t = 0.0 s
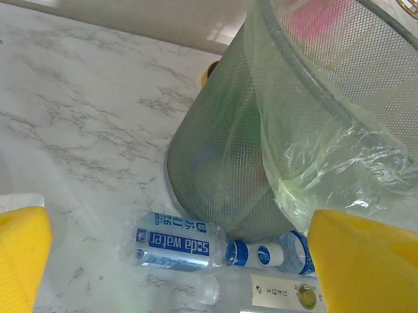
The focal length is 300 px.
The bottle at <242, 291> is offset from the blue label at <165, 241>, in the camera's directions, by 9 centimeters right, 6 centimeters down and 1 centimeter forward.
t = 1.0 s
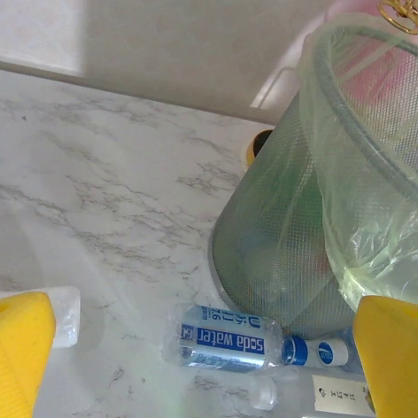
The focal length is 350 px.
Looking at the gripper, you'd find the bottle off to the right in this shot.
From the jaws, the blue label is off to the right as seen in the photo.
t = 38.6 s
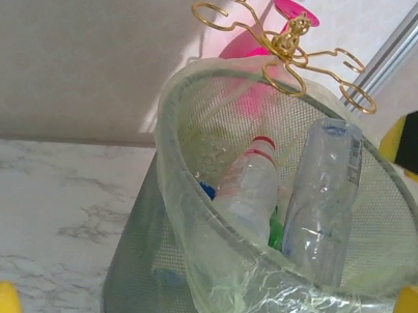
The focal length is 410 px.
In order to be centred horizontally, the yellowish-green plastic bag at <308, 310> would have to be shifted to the left.
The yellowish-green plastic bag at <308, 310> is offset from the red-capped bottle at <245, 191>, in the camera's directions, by 3 centimeters right, 7 centimeters down and 9 centimeters back.
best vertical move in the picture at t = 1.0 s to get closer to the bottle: down
